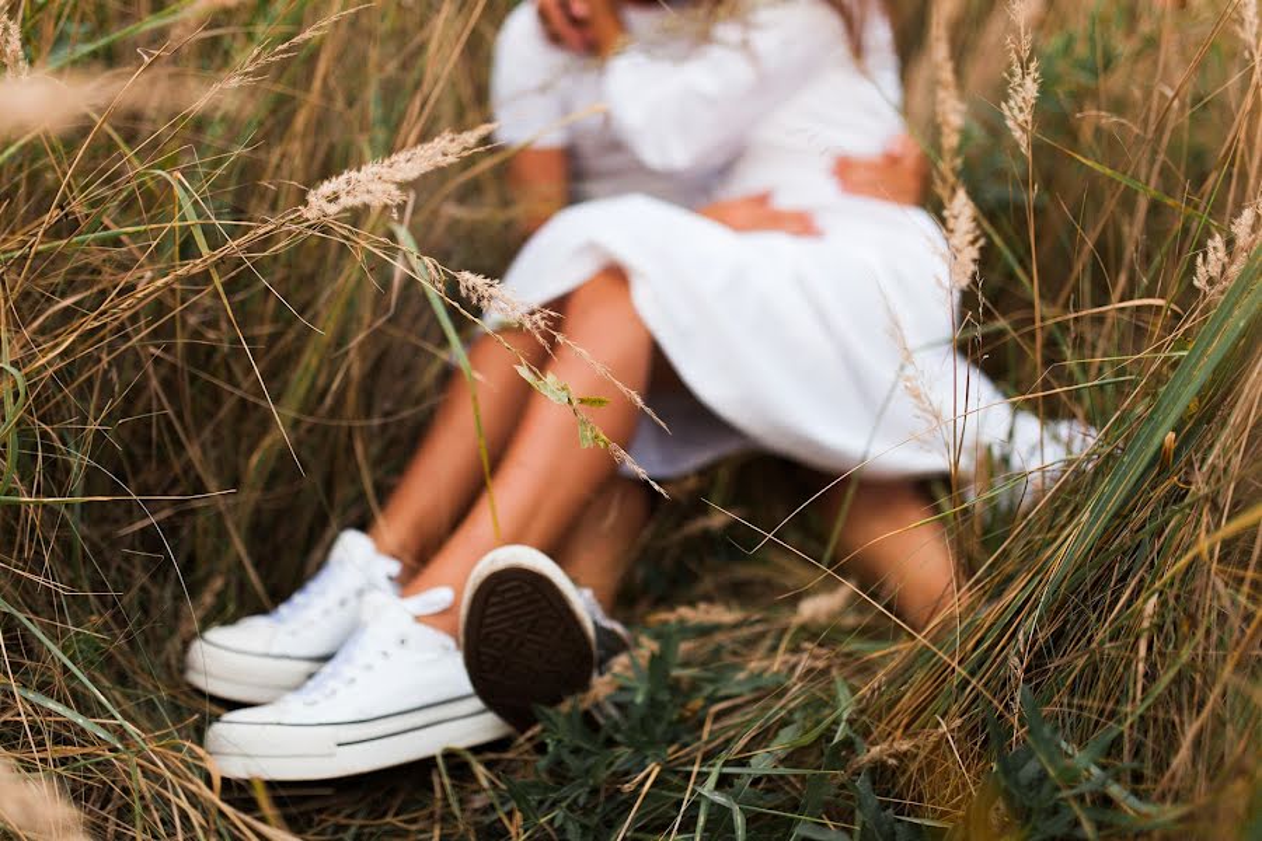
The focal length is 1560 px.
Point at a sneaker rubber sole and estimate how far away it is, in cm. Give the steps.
Location: (349, 743)
Edge pixels: (212, 757), (509, 726)
Apparent span = √((509 − 212)² + (757 − 726)²) = 299 px
Actual span ≈ 23.4 cm
Depth = focal length × actual span / apparent span = 1560 × 23.4 / 299 = 122.1 cm
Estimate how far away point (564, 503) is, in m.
1.328
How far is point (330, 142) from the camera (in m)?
1.515
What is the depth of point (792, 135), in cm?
156.5
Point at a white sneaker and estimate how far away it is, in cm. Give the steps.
Location: (363, 702)
Edge pixels: (218, 764), (462, 663)
Apparent span = √((462 − 218)² + (764 − 663)²) = 264 px
Actual span ≈ 21.1 cm
Depth = focal length × actual span / apparent span = 1560 × 21.1 / 264 = 124.7 cm
